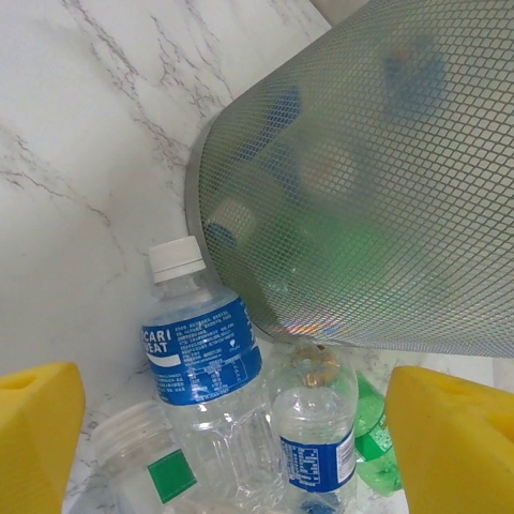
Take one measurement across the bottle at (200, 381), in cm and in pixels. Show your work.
True size ≈ 5.9 cm
Opposite edges: (160, 394), (260, 363)
Size in pixels = √((260 − 160)² + (394 − 363)²) = 105 px
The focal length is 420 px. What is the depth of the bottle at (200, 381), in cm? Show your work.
Distance from the camera = focal length × true size / size in pixels = 420 × 5.9 / 105 = 23.6 cm
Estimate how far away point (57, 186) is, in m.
0.242
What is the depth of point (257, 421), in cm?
24.0
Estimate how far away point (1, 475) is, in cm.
6.5
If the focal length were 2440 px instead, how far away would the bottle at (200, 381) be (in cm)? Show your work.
Distance from the camera = focal length × true size / size in pixels = 2440 × 5.9 / 105 = 137.1 cm
